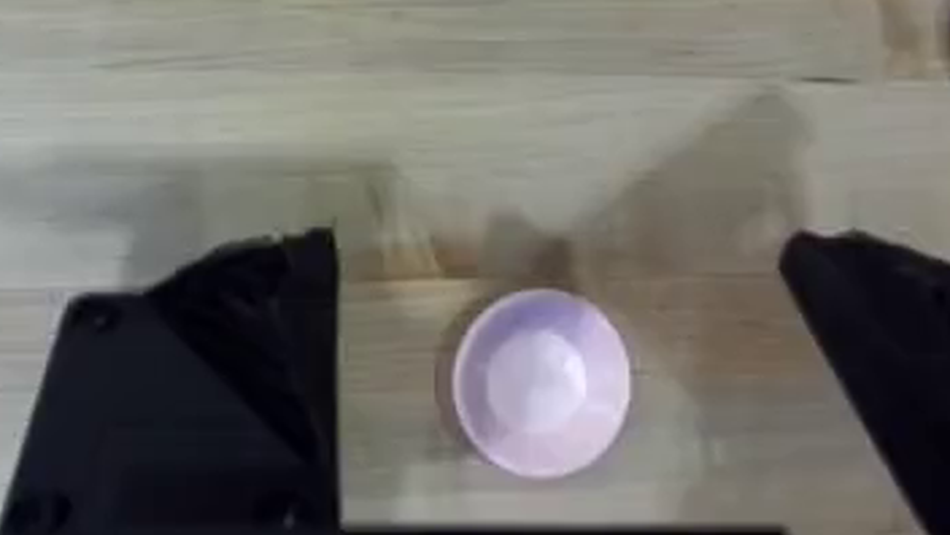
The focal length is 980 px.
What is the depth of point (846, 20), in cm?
47.3
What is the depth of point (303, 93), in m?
0.43
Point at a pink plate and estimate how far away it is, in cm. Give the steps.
Position in the image: (543, 360)
Edge pixels: (541, 290), (541, 476)
Size in the image = 476 − 290 = 186 px
Real size ≈ 7.9 cm
Depth = focal length × real size ÷ size in the image = 980 × 7.9 ÷ 186 = 41.6 cm
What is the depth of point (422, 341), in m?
0.43
